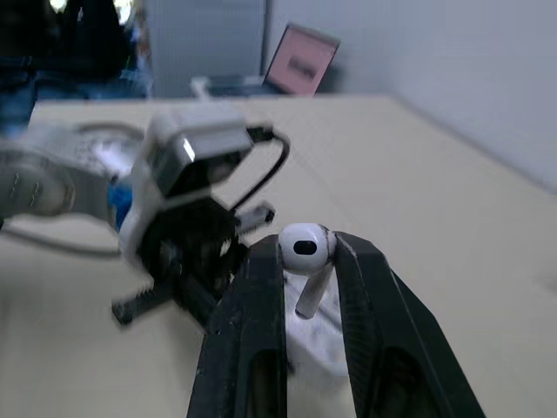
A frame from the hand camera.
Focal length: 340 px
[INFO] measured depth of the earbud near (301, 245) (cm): 9.4
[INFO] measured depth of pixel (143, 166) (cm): 17.8
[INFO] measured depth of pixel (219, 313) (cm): 6.7
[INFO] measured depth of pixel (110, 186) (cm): 22.9
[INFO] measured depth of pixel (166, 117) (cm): 15.2
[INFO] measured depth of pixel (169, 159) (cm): 15.7
